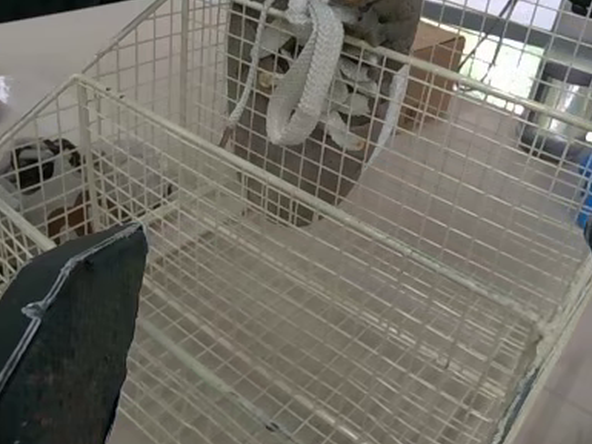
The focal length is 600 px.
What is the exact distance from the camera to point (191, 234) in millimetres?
408

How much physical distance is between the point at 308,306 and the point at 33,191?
17.1 centimetres

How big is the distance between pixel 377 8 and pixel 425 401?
20.0cm

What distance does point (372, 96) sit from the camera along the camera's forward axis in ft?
0.91

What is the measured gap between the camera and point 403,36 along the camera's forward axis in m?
0.26

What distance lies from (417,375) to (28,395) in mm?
291

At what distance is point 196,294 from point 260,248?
0.06 m

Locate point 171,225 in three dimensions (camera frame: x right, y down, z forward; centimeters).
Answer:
(-8.5, 0.2, 41.2)

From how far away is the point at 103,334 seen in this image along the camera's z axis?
0.09m

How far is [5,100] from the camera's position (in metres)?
0.55

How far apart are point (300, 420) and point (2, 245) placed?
0.18 m

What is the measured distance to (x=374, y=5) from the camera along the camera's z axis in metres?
0.25

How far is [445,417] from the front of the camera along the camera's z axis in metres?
0.31

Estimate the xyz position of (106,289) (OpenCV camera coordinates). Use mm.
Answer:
(-27, 9, 86)

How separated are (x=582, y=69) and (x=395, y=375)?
31.4 cm

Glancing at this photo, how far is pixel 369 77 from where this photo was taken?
27.5 cm

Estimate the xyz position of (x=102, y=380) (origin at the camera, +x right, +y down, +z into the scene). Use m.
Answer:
(-0.026, 0.021, 0.084)

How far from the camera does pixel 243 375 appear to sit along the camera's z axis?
321mm
